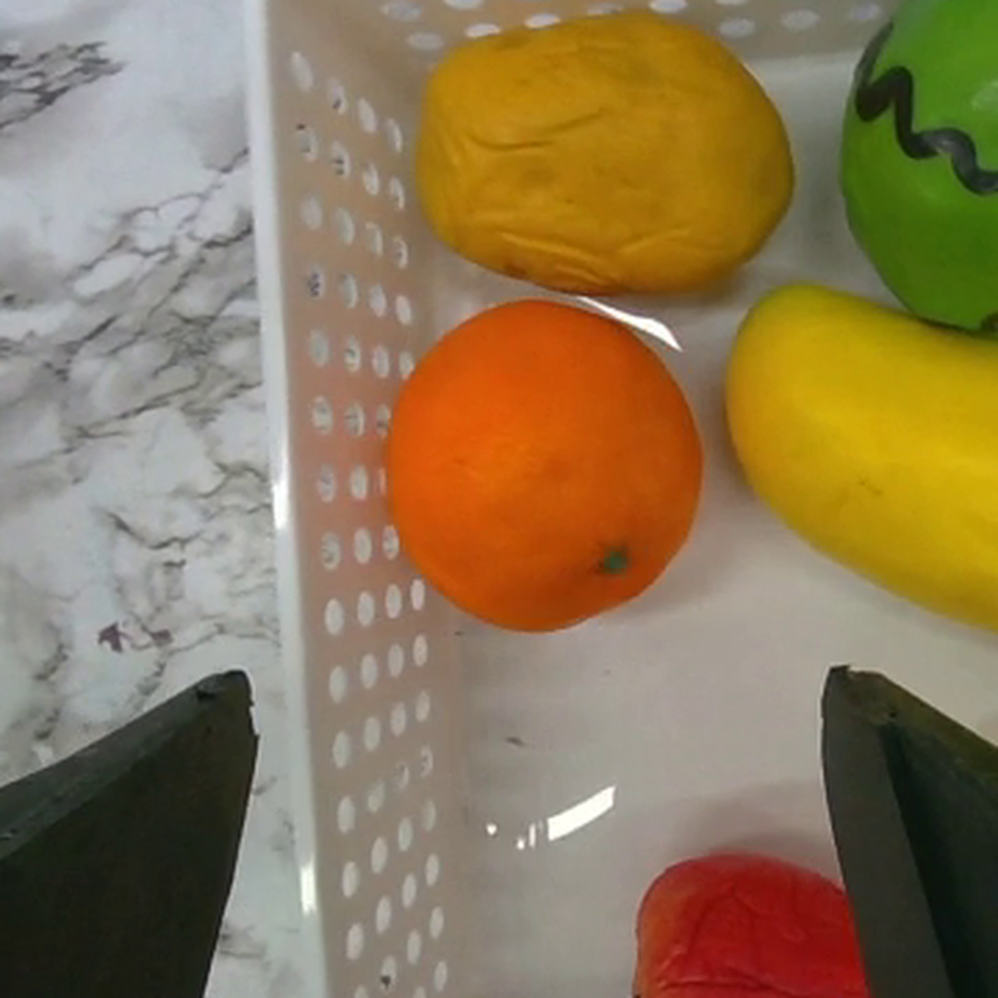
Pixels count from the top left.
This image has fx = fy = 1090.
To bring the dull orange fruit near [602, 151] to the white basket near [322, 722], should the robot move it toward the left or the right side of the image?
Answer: left
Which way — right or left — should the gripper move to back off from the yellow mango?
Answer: left
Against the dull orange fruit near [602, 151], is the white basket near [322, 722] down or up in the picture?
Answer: down
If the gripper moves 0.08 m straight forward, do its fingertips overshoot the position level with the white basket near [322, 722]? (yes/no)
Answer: yes
